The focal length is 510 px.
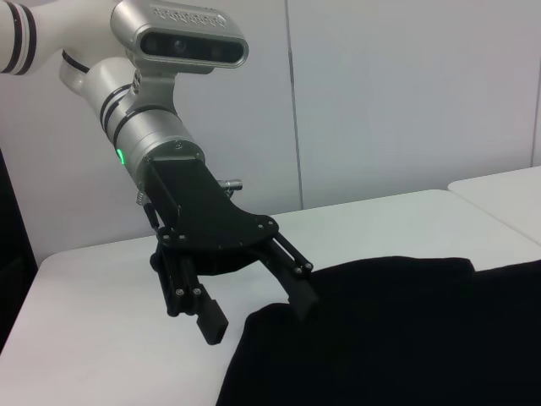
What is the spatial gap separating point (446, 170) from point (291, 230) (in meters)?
0.319

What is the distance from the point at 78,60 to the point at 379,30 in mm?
460

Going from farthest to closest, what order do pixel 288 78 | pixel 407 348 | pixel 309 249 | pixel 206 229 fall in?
1. pixel 288 78
2. pixel 309 249
3. pixel 407 348
4. pixel 206 229

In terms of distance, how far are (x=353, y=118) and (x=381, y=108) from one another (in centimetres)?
4.6

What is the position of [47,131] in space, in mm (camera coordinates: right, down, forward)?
(-326, -105, 740)

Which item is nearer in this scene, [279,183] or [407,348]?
[407,348]

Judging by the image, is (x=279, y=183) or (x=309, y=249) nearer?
(x=309, y=249)

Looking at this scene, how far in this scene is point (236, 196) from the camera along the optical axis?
2.715ft

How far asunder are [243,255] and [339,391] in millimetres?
153

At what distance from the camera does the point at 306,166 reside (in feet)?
2.714

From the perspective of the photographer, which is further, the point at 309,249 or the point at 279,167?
the point at 279,167

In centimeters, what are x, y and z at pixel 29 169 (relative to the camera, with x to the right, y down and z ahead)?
(-36.1, -5.1, 75.8)

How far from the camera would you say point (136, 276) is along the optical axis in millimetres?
630

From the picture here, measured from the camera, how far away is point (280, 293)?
0.562 m

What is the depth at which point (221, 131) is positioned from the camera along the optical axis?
0.787m

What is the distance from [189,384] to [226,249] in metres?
0.168

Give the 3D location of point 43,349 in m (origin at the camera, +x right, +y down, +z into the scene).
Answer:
(-0.226, 0.142, 0.505)

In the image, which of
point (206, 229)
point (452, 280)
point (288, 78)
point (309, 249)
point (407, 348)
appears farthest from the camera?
point (288, 78)

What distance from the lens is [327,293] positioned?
1.807ft

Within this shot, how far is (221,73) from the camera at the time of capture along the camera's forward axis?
0.750 meters

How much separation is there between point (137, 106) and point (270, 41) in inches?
14.61

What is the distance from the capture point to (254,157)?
810mm

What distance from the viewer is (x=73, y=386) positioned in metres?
0.451
